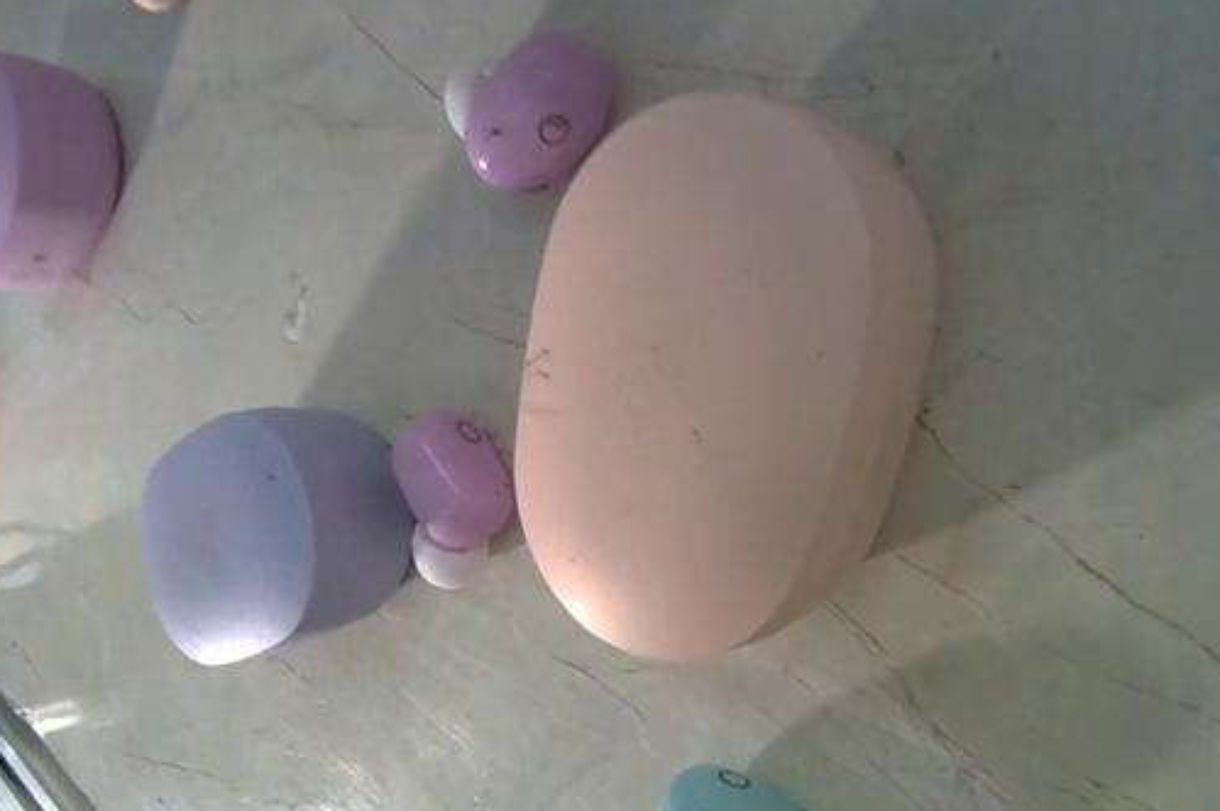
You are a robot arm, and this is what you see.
<question>In the frame, which way do you look from the purple case located at (23, 164) to find the lavender case located at (250, 531): down or up?</question>
<answer>down</answer>
<question>Answer farther or closer: relative to the camera, which way must the lavender case located at (250, 531) move to reach the pink case located at (727, 367)?</question>
<answer>closer</answer>
<question>Moving the lavender case located at (250, 531) horizontally to reach the pink case located at (727, 367): right or left?</question>
<answer>right</answer>
<question>Along the camera's axes, how far is it from the purple case located at (23, 164) to the pink case located at (727, 367) in each of left/right, up/down and forward/back?</question>
<answer>right 0.127 metres, down 0.061 metres and back 0.108 metres</answer>
<question>Is the pink case located at (727, 367) narrow enough for fingers limited to a 0.02 metres opening? Write 1 for yes and 0 for no.</question>
<answer>0</answer>
